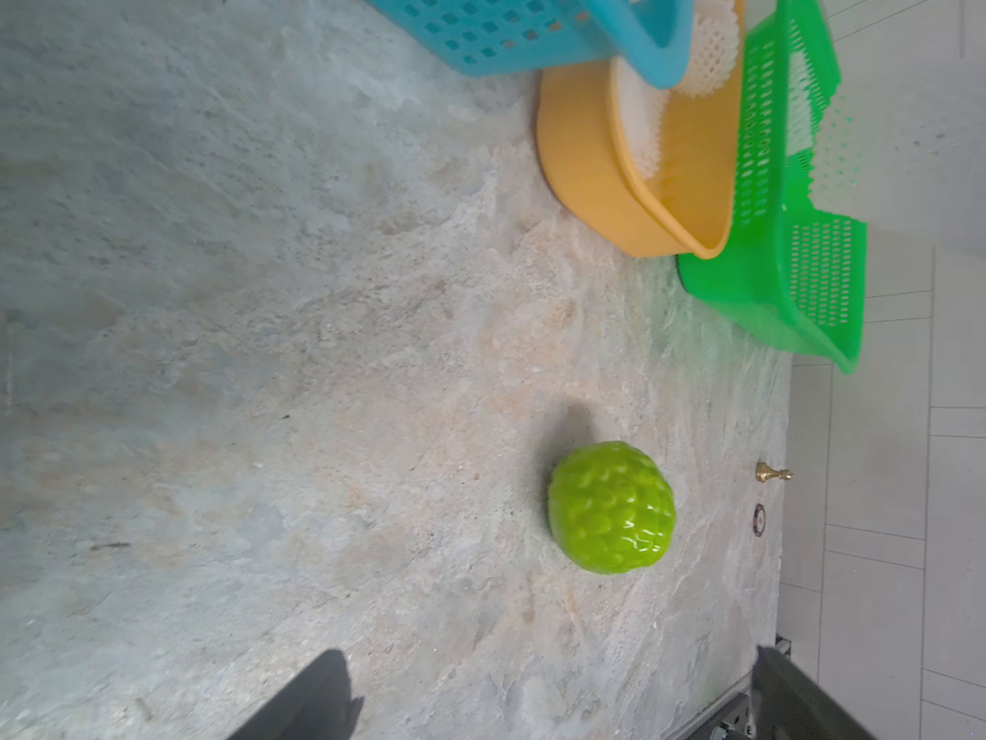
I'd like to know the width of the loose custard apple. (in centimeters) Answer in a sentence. The real width of the loose custard apple is roughly 7.1 centimeters.
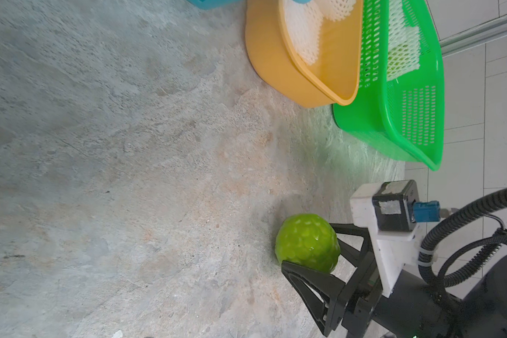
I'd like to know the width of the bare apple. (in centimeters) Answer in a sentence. The real width of the bare apple is roughly 7.1 centimeters.
